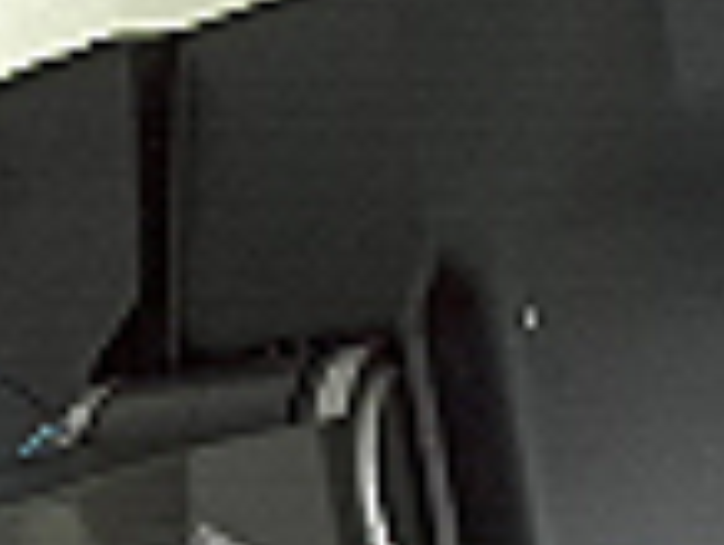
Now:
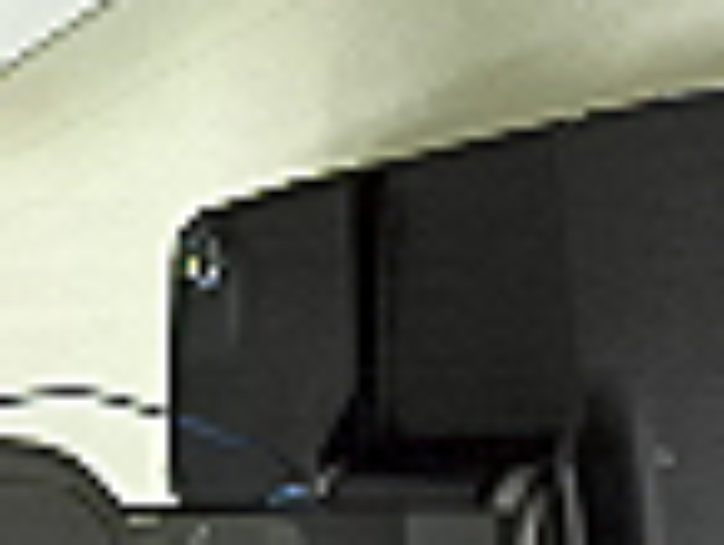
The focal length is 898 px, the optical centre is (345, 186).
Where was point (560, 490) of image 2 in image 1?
[404, 366]
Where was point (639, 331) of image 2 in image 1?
[495, 167]
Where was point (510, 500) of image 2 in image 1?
[339, 381]
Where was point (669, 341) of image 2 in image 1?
[532, 175]
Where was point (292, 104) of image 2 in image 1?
[74, 16]
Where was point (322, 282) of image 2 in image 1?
[96, 168]
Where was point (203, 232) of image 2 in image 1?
out of view
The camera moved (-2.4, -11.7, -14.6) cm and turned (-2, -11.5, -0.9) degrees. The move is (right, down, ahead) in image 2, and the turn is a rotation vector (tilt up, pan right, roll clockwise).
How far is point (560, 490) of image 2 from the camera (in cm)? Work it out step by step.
Same point in image 1: (404, 366)
Lens distortion: small
Corrected for the turn = (404, 366) rotated by (2, 11.5, 0.9) degrees = (586, 341)
Parallax in y = 341 - 490 = -149 px
Pixels from centre = 341 - 186 = 155 px
Depth = (focal length × move down - pixels from centre × move ahead) / parallax = (898 × (-11.7) - 155 × (-14.6)) / (-149) = (-10506.6 - (-2263)) / (-149) = -8243.6 / (-149) = 55.3 cm
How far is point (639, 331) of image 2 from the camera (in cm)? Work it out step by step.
Same point in image 1: (495, 167)
Lens distortion: small
Corrected for the turn = (495, 167) rotated by (2, 11.5, 0.9) degrees = (690, 138)
Parallax in y = 138 - 331 = -193 px
Pixels from centre = 138 - 186 = -48 px
Depth = (focal length × move down - pixels from centre × move ahead) / parallax = (898 × (-11.7) - (-48) × (-14.6)) / (-193) = (-10506.6 - 700.8) / (-193) = -11207.4 / (-193) = 58.1 cm
